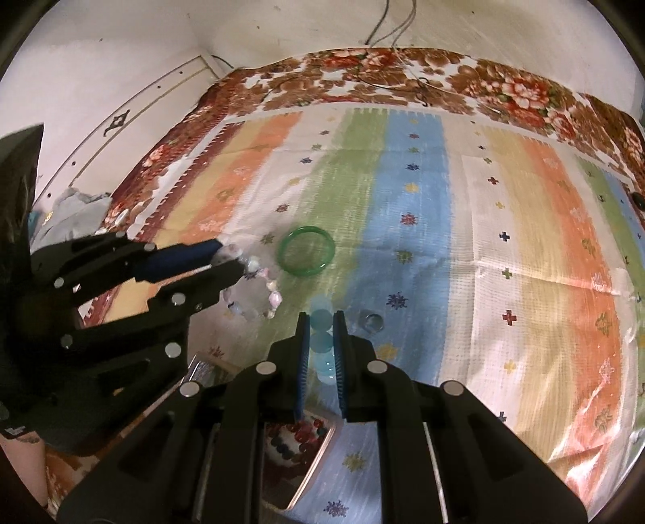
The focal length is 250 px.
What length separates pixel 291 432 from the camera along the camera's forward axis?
20.1cm

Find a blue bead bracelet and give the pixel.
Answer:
(321,343)

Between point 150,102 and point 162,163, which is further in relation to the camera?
point 150,102

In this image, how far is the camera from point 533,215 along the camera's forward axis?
27.8 centimetres

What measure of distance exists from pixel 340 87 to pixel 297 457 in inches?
33.68

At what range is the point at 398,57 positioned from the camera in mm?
629

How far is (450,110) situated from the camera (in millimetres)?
475

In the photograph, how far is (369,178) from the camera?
37.5cm

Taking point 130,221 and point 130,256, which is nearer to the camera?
point 130,256

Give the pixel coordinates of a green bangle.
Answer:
(306, 256)

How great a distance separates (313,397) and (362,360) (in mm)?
174

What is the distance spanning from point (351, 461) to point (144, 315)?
0.709ft

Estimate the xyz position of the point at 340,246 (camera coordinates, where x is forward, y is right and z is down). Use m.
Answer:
(0.318, 0.023, -0.018)

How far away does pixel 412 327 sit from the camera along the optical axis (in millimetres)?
244

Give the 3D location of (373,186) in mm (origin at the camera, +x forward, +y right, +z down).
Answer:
(363, 79, -114)

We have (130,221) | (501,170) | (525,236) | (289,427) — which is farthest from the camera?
(130,221)

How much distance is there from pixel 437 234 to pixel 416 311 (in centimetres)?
11.1

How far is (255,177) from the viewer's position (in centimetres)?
44.0

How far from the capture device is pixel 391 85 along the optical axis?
0.589m
